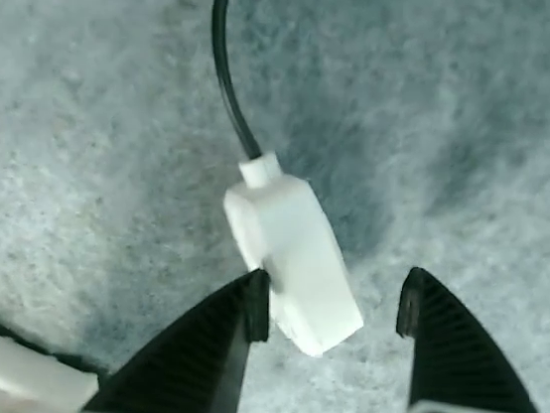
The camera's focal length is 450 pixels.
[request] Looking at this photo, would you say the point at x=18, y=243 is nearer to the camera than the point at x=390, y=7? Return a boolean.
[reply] false
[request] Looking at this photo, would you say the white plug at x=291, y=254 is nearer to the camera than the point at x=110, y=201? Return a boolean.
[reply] true
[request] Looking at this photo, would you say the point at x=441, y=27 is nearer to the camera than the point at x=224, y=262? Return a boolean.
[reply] true
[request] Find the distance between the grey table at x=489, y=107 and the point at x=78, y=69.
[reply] Approximately 11.4 centimeters.
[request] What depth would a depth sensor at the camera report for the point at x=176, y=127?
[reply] 13.0 centimeters, roughly.
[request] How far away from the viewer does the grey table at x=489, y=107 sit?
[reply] Its depth is about 12.3 centimeters.
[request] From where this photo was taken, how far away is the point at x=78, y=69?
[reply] 12.4 centimeters, roughly.
